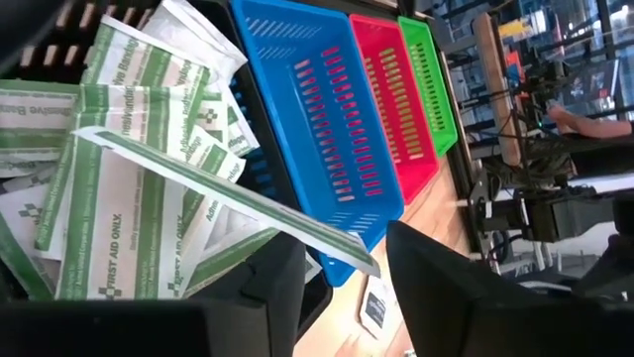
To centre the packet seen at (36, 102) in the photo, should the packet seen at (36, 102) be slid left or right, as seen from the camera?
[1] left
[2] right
2
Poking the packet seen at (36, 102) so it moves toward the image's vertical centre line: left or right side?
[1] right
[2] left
2
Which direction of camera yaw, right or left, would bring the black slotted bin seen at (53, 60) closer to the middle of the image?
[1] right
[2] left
2
